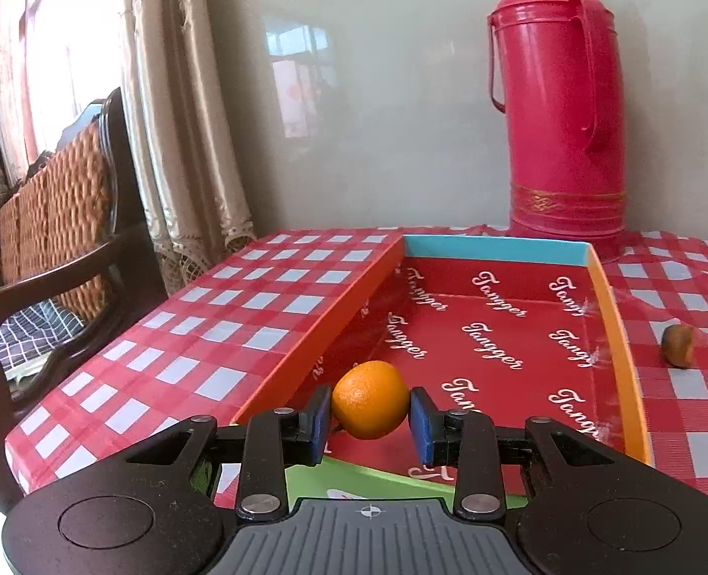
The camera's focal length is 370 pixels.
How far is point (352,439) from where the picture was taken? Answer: Maybe 200 millimetres.
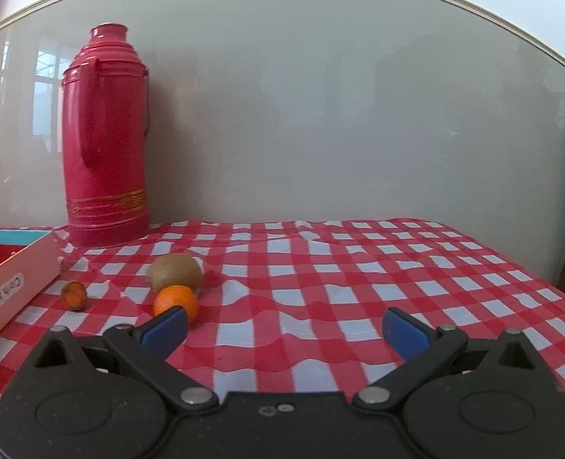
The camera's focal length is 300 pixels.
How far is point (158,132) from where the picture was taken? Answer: Maybe 510 millimetres.
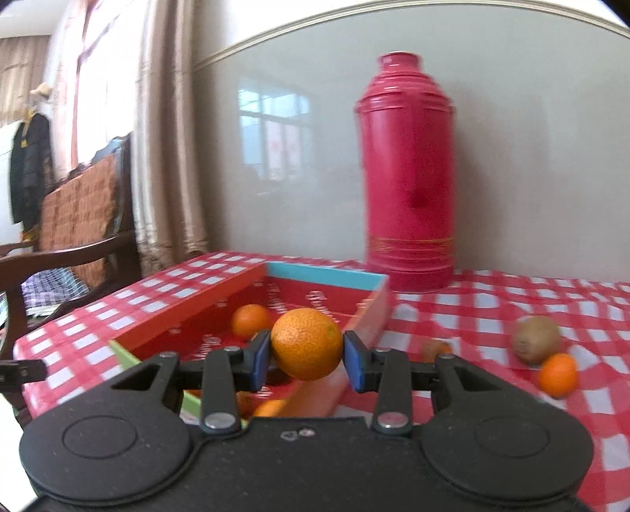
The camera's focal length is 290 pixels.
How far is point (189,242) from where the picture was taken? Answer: Maybe 724 millimetres.
